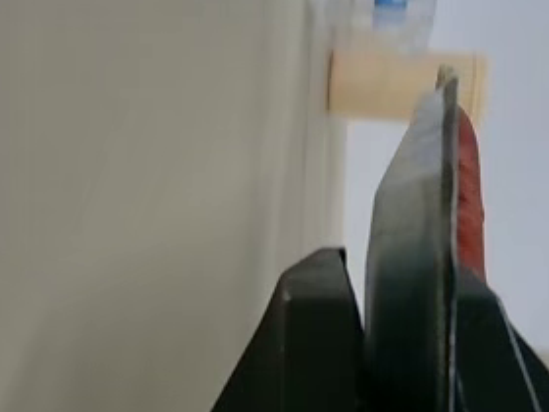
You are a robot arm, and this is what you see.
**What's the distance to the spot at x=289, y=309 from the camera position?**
~8 cm

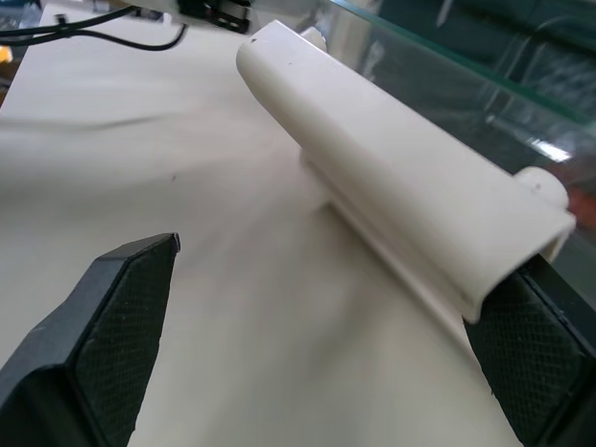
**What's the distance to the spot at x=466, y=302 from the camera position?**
~8 cm

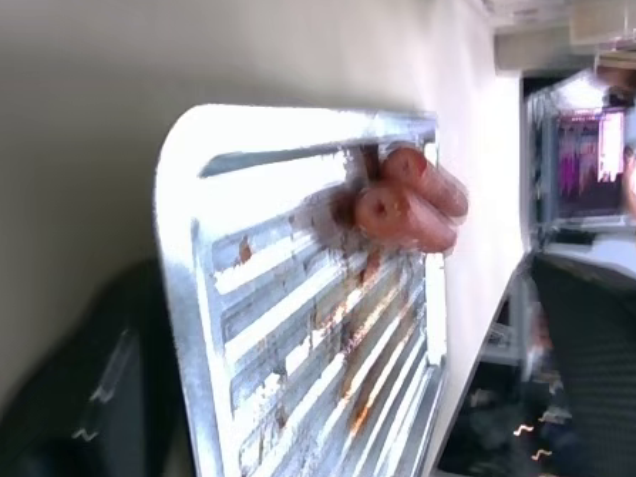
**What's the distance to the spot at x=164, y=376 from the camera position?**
~7 cm

